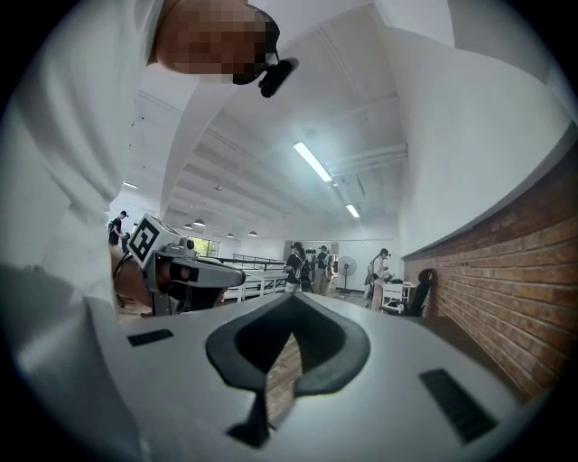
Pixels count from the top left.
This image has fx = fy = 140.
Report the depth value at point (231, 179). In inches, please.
159
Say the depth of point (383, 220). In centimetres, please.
474
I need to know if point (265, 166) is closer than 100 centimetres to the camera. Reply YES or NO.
NO
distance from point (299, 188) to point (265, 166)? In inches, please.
51
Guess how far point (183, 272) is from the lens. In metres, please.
0.16
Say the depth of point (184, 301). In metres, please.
0.17
